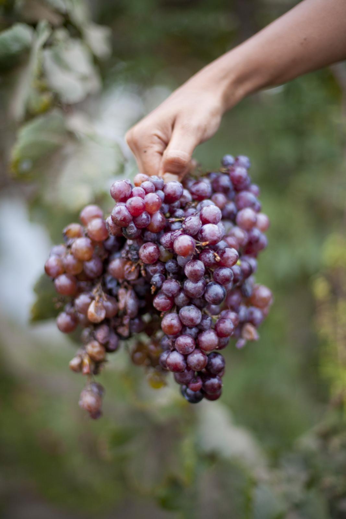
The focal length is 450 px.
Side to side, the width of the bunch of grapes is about 0.163 m.
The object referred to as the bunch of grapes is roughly 0.232 m long.
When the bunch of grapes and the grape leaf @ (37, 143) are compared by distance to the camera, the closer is the bunch of grapes.
